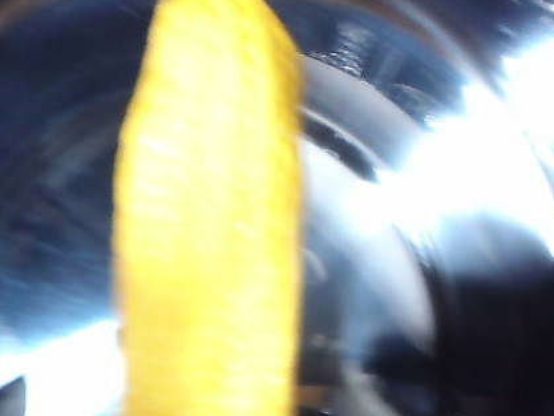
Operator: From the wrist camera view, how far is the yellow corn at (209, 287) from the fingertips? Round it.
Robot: Estimated at 0.02 meters.
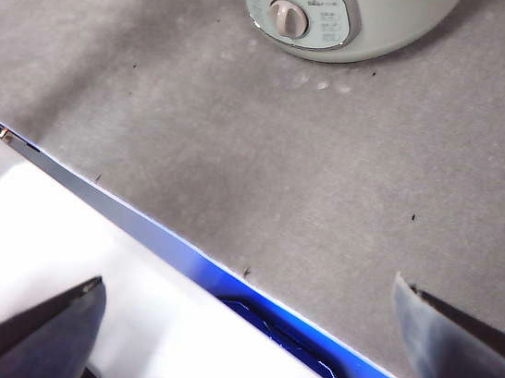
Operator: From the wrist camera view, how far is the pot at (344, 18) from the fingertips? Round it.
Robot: Estimated at 0.31 meters.
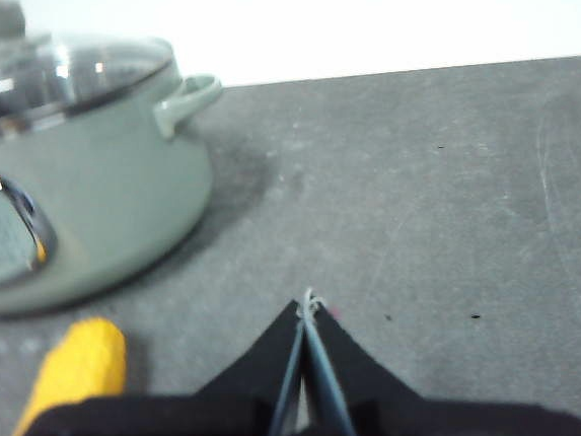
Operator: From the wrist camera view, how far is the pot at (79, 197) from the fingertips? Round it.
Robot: Estimated at 0.22 meters.
